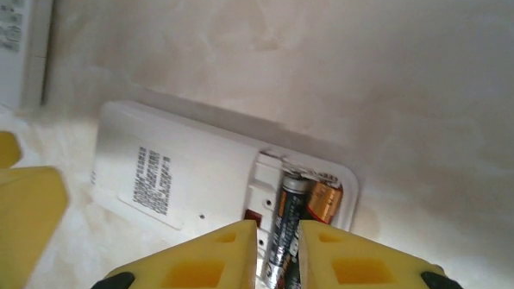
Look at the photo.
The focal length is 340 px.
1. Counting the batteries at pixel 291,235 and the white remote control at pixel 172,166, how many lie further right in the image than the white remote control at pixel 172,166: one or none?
one
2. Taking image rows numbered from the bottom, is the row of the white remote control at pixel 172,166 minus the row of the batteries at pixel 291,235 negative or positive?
positive
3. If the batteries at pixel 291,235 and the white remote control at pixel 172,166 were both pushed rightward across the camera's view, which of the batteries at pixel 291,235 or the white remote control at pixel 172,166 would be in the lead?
the batteries
